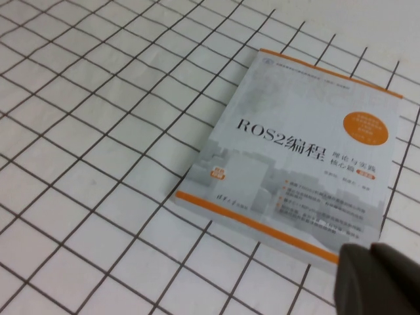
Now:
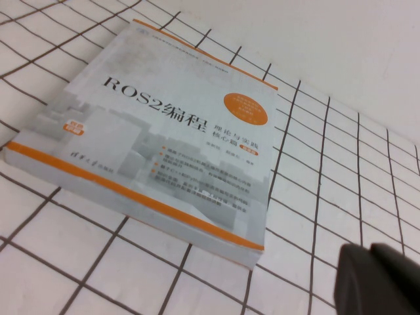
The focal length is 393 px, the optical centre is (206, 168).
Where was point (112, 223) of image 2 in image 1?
[248, 248]
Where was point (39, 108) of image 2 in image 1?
[193, 156]
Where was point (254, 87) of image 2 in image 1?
[377, 100]
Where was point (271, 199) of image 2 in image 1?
[387, 219]
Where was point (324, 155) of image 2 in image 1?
out of view
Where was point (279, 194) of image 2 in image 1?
[396, 213]
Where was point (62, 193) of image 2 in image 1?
[213, 225]
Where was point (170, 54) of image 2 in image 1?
[293, 80]
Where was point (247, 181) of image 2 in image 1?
[362, 208]
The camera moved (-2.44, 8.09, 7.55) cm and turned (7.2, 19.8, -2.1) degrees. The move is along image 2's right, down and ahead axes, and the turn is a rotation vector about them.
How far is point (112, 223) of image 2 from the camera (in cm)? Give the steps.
Match in image 1: (248, 248)
Lens distortion: small
Without the rotation = (248, 248) rotated by (-7.2, -19.8, 2.1) degrees = (105, 303)
Disparity in y = 303 - 223 = 80 px
Pixels from centre = 303 - 168 = 135 px
Depth = (focal length * move down - pixels from centre * move ahead) / disparity = (393 * 8.09 - 135 * 7.55) / 80 = (3179.37 - 1019.25) / 80 = 2160.12 / 80 = 27.0 cm
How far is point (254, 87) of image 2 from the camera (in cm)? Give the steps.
Match in image 1: (377, 100)
Lens distortion: small
Without the rotation = (377, 100) rotated by (-7.2, -19.8, 2.1) degrees = (232, 157)
Disparity in y = 157 - 87 = 70 px
Pixels from centre = 157 - 168 = -11 px
Depth = (focal length * move down - pixels from centre * move ahead) / disparity = (393 * 8.09 - (-11) * 7.55) / 70 = (3179.37 - (-83.05)) / 70 = 3262.42 / 70 = 46.6 cm
